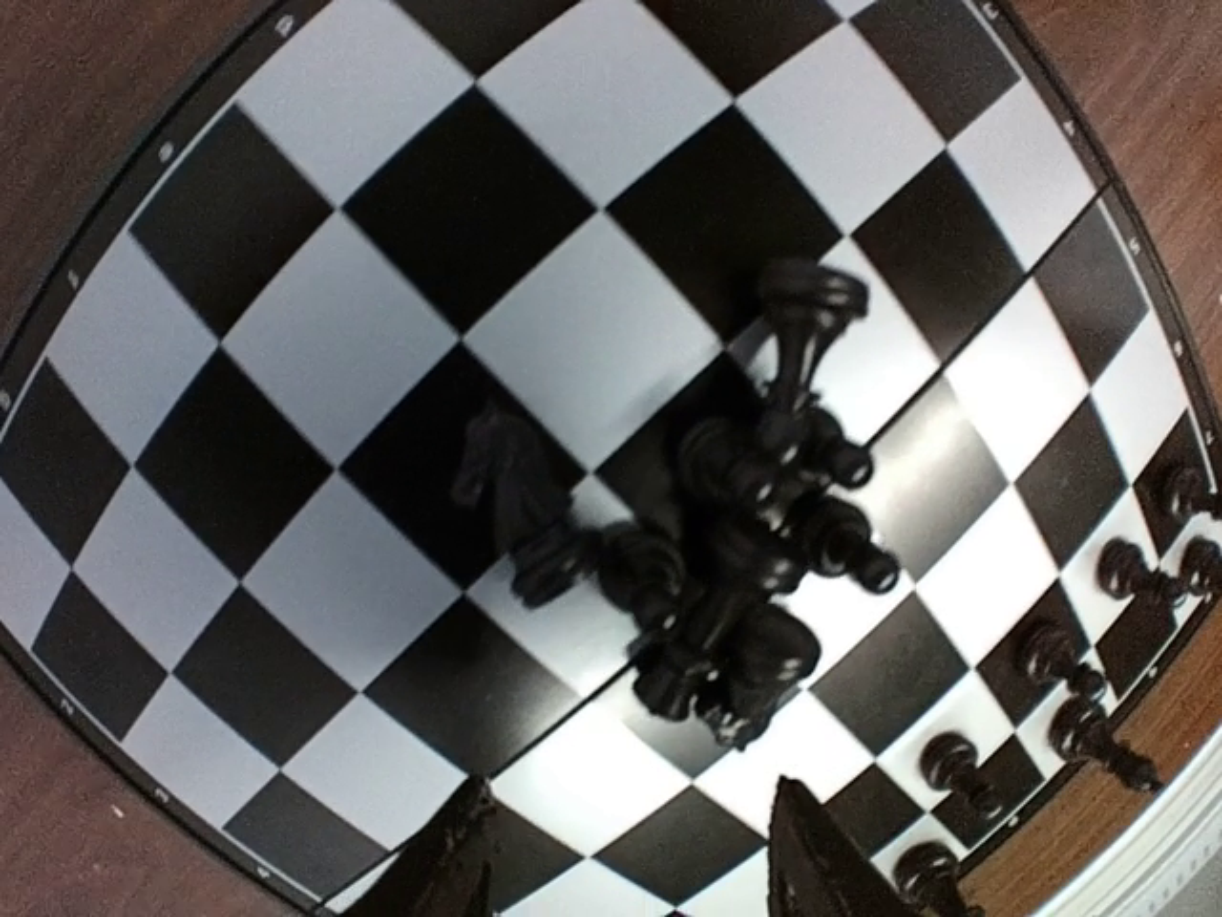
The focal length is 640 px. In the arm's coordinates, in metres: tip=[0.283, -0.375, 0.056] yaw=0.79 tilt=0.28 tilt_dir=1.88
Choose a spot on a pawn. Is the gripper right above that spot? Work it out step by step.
Pawn: pixel (1079, 736)
Spot straight below the gripper: (615, 718)
Offset right in the picture ~ 0.126 m
Offset up in the picture ~ -0.023 m
Picture right, in the arm's axes = (cos(yaw), sin(yaw)) = (cos(0.79), sin(0.79)) = (0.704, 0.710)
Picture up, in the arm's axes = (-sin(yaw), cos(yaw)) = (-0.710, 0.704)
Move = offset right * picture right + offset up * picture up = 0.126 * (0.704, 0.710) + (-0.023) * (-0.710, 0.704) = (0.105, 0.073) m
Target = tip + move = (0.283, -0.375) + (0.105, 0.073) = (0.388, -0.302) m
Length of the move = sqrt(0.105**2 + 0.073**2) = 0.128 m
Lined up (within 0.02 m)? 0.128 >= 0.02, so no
